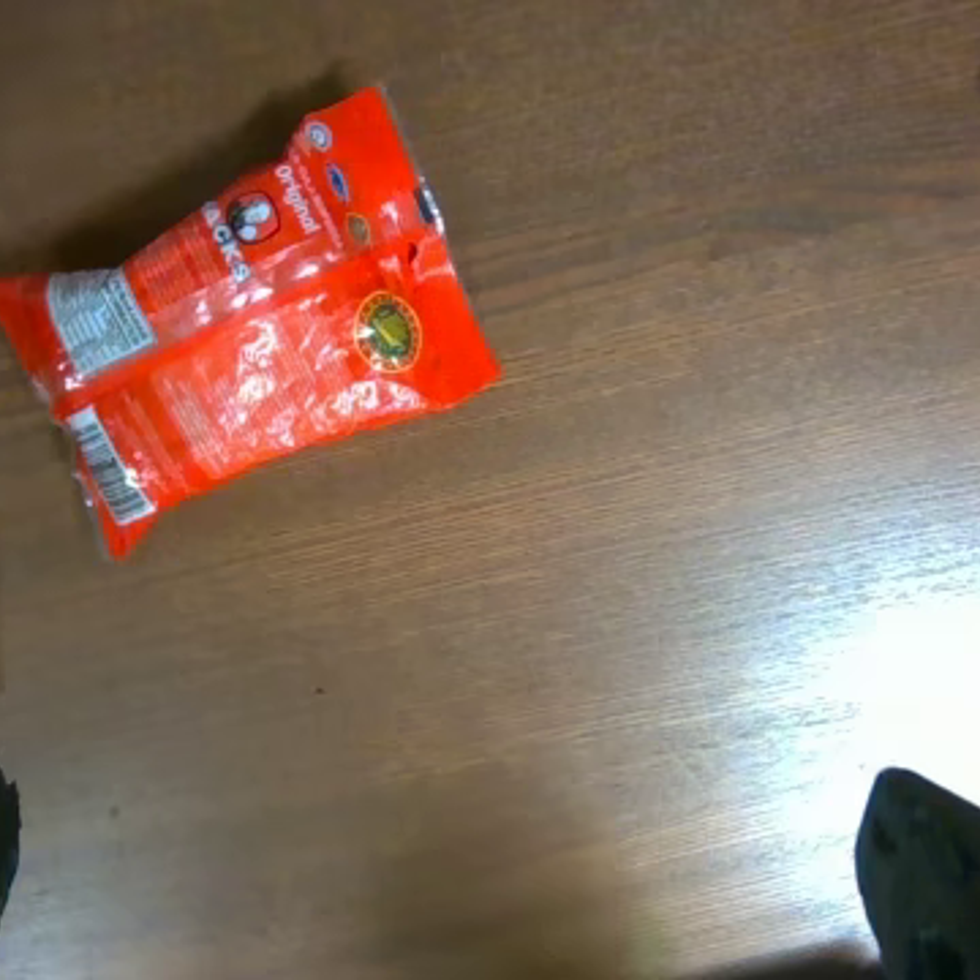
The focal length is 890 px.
**Question:** how much further does the gripper need to advance to be level with the orange pack at (273, 336)
I need it in millimetres. A rough figure will do.
**Answer:** 229

**Question:** how far left or right do the fingers have to go to be in line with the orange pack at (273, 336)
I need it in millimetres. A rough figure will do.
**Answer:** left by 57

